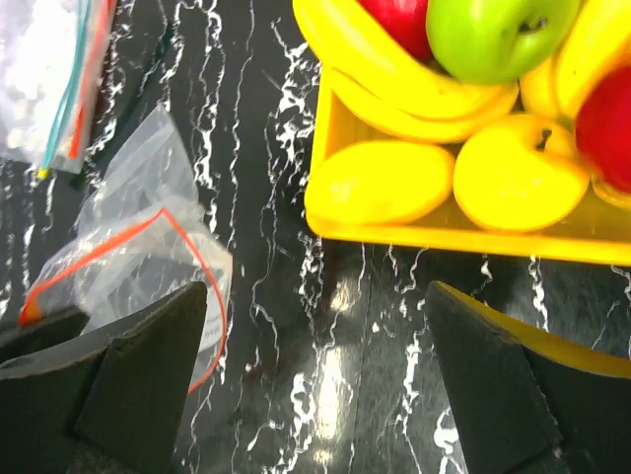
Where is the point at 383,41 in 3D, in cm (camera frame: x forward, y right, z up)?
(23.4, 3.9, 12.1)

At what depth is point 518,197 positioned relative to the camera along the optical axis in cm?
23.3

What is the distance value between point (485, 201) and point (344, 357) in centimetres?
18.2

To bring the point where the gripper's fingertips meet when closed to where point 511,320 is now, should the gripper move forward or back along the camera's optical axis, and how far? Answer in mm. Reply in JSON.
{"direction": "back", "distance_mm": 47}

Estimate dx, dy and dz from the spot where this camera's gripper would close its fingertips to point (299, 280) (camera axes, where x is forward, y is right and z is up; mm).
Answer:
(215, -17, -18)

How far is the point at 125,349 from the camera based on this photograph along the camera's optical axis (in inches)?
3.46

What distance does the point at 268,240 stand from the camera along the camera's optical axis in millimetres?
379

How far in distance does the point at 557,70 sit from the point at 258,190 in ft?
0.859

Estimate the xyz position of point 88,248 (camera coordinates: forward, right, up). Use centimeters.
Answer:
(24.3, -14.7, -0.5)

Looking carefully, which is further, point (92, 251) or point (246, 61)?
point (246, 61)

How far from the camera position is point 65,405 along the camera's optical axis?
0.221ft

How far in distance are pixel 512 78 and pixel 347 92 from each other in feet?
0.346

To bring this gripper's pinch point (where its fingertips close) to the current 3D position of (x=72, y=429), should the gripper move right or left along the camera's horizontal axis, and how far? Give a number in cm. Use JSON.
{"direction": "left", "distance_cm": 4.3}

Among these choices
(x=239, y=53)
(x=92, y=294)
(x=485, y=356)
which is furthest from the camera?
(x=239, y=53)

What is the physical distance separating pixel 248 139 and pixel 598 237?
31.4cm

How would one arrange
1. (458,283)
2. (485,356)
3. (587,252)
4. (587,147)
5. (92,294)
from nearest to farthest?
(485,356) → (587,147) → (587,252) → (92,294) → (458,283)

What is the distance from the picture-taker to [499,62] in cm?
21.8

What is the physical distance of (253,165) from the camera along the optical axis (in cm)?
38.9

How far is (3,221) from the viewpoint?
0.541 meters

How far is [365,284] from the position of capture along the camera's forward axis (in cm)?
34.0

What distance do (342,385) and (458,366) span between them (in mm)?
246

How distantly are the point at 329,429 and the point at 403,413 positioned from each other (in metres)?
0.070

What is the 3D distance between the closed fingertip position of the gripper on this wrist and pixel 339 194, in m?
0.123

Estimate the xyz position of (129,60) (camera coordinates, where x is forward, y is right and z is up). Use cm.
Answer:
(46.4, -23.0, 21.9)

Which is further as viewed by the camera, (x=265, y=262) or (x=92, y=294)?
(x=265, y=262)

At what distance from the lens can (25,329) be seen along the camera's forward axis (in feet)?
0.763
